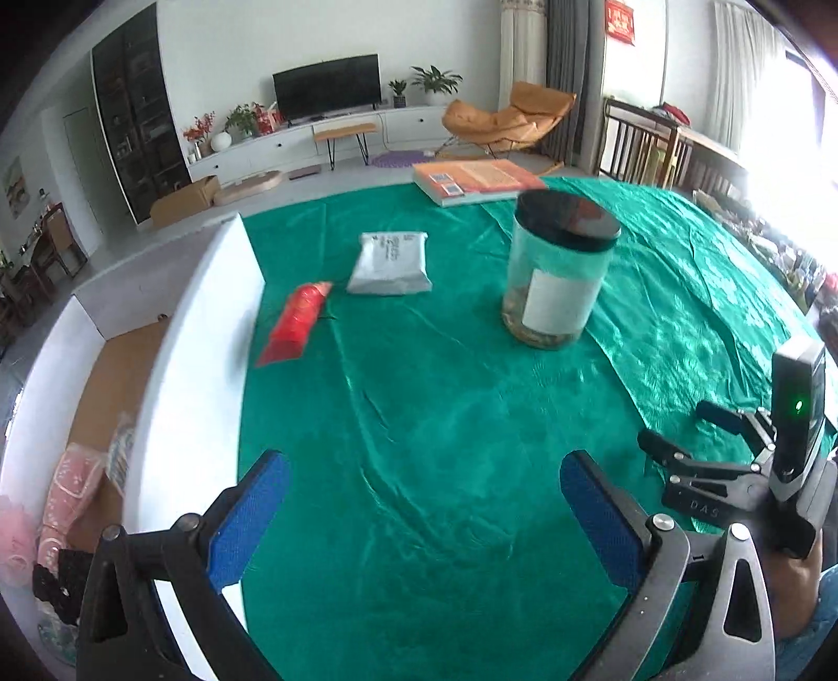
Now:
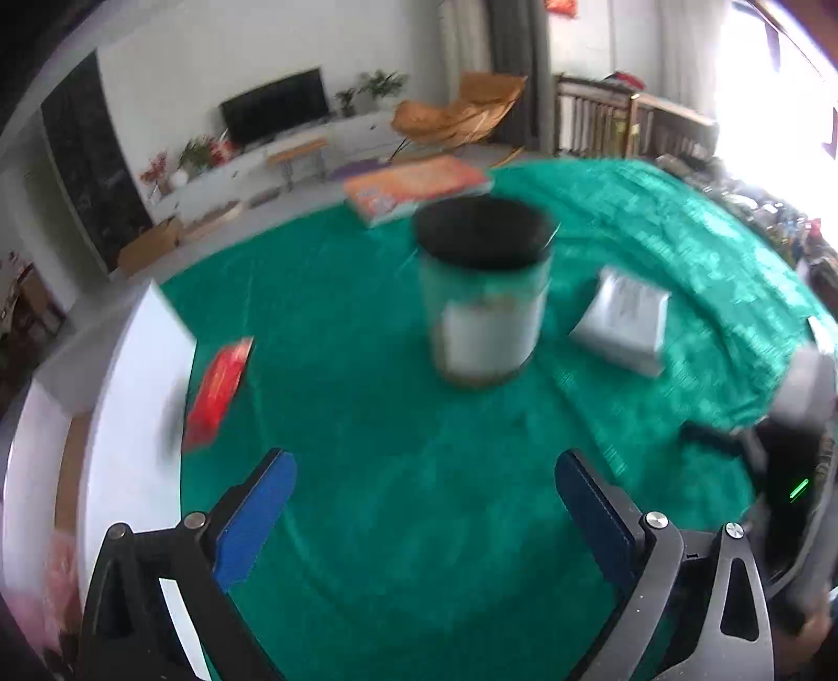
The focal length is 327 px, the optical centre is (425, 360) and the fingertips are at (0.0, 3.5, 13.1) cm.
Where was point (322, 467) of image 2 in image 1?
[403, 392]
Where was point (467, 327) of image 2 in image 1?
[543, 293]
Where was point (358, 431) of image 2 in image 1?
[436, 367]
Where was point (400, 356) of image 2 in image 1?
[474, 312]
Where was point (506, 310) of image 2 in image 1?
[578, 284]
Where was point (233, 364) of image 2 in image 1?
[315, 299]
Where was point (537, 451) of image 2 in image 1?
[586, 402]
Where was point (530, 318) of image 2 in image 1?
[589, 297]
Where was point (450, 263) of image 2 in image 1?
[539, 237]
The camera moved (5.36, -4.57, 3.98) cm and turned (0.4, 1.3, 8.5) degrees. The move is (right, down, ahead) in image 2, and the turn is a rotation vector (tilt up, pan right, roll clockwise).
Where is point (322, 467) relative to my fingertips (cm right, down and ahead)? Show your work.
In image 1: (403, 392)
Lens distortion: too large to triangulate
Estimated depth: about 21.4 cm
Right of the camera: about -7.2 cm
Down from the camera: about 7.5 cm
Offset = (right, down, depth) - fingertips = (-7.2, 7.5, 21.4) - (0.0, 3.5, 13.1) = (-7.2, 4.0, 8.3) cm
If I closed now, would that point be between the fingertips? no
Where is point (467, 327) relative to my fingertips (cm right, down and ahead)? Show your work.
In image 1: (543, 293)
Lens distortion: too large to triangulate
Estimated depth: about 19.2 cm
Right of the camera = (x - centre x) * depth / focal length = (467 - 425) * 19.2 / 327 = 2.5 cm
Down from the camera = (y - centre y) * depth / focal length = (327 - 360) * 19.2 / 327 = -1.9 cm
Offset = (right, down, depth) - fingertips = (2.5, -1.9, 19.2) - (0.0, 3.5, 13.1) = (2.5, -5.4, 6.1) cm
If I closed now, would that point be between the fingertips? no
